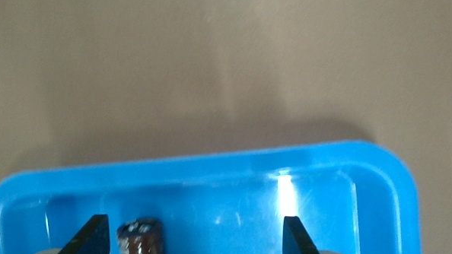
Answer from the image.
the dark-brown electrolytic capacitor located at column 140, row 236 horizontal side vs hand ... Left.
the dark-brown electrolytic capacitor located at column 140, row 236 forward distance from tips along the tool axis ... 1.5 cm.
